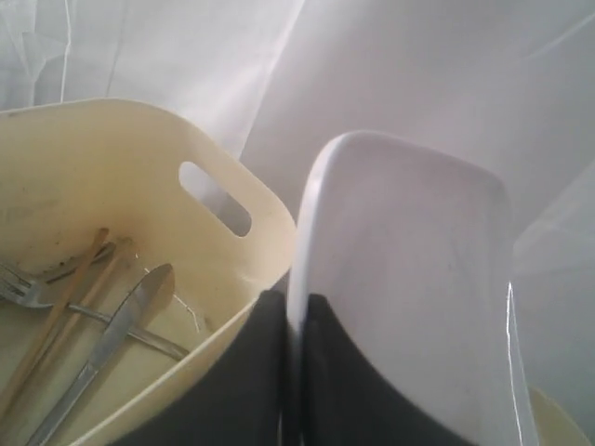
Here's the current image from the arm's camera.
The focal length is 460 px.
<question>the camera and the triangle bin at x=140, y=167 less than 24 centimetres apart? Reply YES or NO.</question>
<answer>NO</answer>
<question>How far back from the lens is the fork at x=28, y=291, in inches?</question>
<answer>approximately 13 inches</answer>
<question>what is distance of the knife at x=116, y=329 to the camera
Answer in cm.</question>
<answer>approximately 34 centimetres</answer>
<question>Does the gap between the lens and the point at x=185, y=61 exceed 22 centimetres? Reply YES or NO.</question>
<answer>YES</answer>
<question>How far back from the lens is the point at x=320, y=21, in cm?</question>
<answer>approximately 35 centimetres</answer>
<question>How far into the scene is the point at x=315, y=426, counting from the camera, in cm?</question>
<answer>approximately 6 centimetres</answer>
